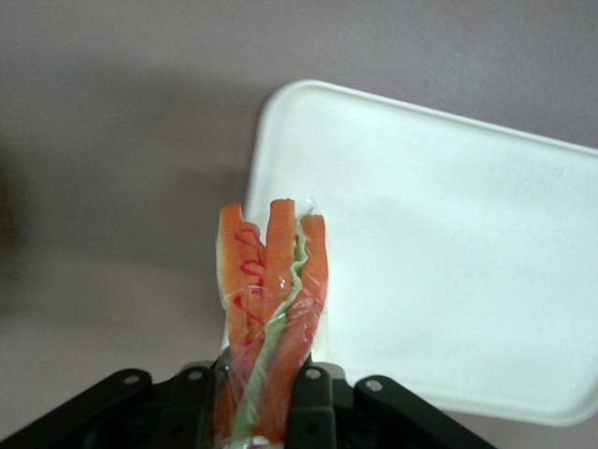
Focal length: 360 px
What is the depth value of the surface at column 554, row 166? 10.8 inches
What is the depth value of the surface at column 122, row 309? 12.7 inches
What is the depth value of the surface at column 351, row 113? 10.2 inches
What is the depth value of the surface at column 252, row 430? 4.2 inches
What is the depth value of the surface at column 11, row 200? 11.1 inches
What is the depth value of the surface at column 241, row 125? 10.3 inches
